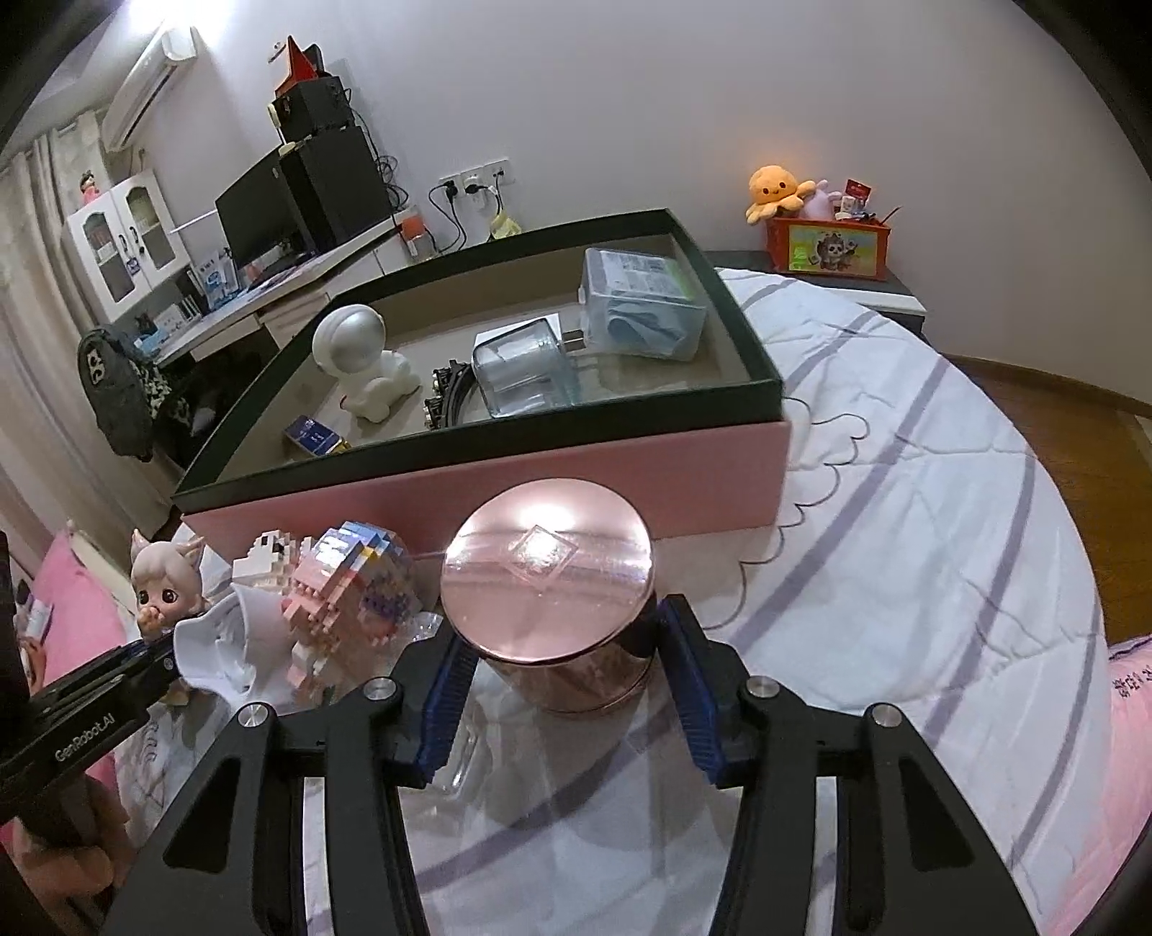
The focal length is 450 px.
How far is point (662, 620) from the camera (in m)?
0.104
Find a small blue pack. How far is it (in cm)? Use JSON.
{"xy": [314, 436], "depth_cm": 23.0}
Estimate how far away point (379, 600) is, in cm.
12.9
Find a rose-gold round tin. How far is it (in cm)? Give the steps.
Location: (551, 598)
Edge pixels: (441, 599), (651, 595)
Apparent size = sqrt((651 - 441)^2 + (599 - 595)^2) = 210 px
Actual size ≈ 4.5 cm
Distance = focal length * actual size / apparent size = 450 * 4.5 / 210 = 9.6 cm
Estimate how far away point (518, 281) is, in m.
0.303
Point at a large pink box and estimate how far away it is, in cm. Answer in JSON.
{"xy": [718, 480], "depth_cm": 13.2}
